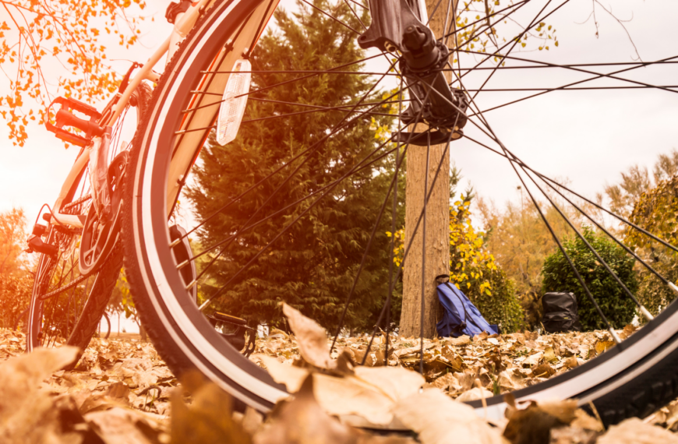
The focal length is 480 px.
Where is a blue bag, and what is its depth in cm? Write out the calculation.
Position in the image: (460, 315)
Opposite edges: (438, 286), (478, 333)
Size in pixels = √((478 − 438)² + (333 − 286)²) = 62 px
Real size ≈ 36.2 cm
Depth = focal length × real size ÷ size in pixels = 480 × 36.2 ÷ 62 = 280.3 cm
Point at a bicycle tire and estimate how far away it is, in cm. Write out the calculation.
Position in the image: (98, 284)
Opposite edges: (68, 366), (150, 88)
Size in pixels = √((150 − 68)² + (366 − 88)²) = 290 px
Real size ≈ 61.2 cm
Depth = focal length × real size ÷ size in pixels = 480 × 61.2 ÷ 290 = 101.3 cm
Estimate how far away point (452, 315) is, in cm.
275.9
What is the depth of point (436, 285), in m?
2.850
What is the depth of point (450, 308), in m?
2.762
